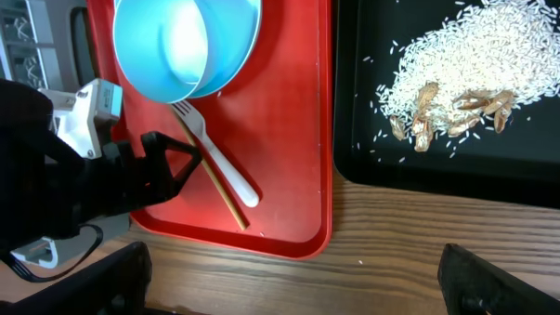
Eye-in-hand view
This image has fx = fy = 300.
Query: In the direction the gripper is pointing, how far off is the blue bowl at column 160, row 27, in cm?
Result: 29.6 centimetres
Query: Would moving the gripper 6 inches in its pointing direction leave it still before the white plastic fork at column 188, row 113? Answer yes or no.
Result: Yes
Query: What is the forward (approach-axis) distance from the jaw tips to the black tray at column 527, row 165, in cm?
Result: 15.5 centimetres
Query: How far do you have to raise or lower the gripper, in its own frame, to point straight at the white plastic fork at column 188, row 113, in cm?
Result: Down: 4.1 centimetres
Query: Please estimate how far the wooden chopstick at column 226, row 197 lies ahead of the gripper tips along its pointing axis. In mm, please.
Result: 239 millimetres
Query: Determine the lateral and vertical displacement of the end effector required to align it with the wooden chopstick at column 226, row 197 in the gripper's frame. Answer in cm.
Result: Left: 8.6 centimetres / down: 13.9 centimetres
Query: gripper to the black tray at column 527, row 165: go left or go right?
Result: Right
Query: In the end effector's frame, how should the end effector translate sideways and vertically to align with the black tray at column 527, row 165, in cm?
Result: Right: 19.8 centimetres / down: 4.9 centimetres
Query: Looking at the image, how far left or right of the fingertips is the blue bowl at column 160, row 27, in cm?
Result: Left: 15.6 centimetres
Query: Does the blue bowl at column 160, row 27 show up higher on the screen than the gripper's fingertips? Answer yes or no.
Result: Yes
